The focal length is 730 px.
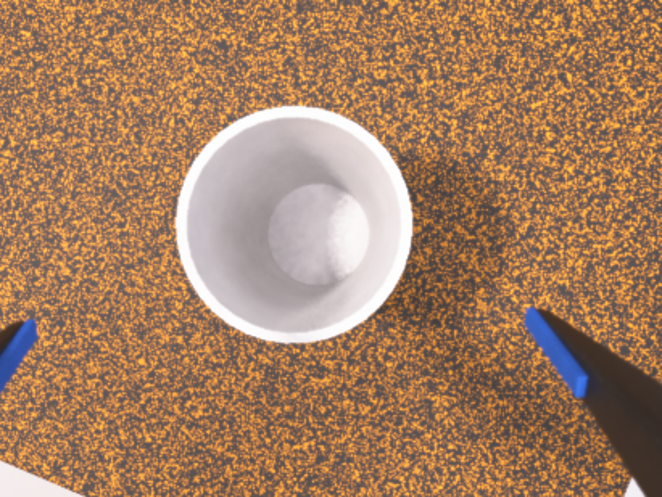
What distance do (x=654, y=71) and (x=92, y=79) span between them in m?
0.251

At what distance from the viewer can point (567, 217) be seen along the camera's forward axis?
0.326 metres

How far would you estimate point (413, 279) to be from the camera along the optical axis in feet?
1.080

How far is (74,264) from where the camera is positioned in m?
0.339

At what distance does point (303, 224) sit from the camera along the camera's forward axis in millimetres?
328

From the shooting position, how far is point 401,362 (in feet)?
1.080

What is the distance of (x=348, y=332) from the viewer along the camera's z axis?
1.085 ft

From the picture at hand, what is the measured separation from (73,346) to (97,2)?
16.1cm

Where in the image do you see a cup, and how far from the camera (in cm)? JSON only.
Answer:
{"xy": [293, 224], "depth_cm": 32.9}

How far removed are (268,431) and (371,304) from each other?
0.437ft

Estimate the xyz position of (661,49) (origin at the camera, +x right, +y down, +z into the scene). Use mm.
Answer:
(143, -86, 324)

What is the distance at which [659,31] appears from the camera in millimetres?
324

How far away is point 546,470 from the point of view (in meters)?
0.325

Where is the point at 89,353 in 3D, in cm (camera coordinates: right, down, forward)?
(-11.3, 4.9, 33.8)
